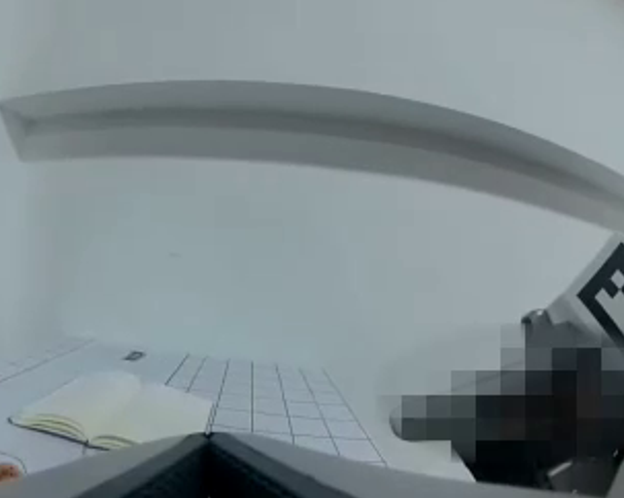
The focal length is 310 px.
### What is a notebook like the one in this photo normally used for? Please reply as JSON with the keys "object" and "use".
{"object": "notebook", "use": "writing notes or drawing"}

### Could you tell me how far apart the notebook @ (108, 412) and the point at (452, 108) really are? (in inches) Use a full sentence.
The 3D distance between the notebook @ (108, 412) and the point at (452, 108) comes to 40.5 inches.

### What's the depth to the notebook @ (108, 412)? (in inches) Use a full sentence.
The camera depth at the notebook @ (108, 412) is 14.1 inches.

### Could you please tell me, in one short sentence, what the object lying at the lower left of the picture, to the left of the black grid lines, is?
It is an open book with blank, cream-coloured pages.

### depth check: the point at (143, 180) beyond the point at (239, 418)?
yes

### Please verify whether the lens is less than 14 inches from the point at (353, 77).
no

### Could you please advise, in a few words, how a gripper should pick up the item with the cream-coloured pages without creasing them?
Close it first, then grip gently.

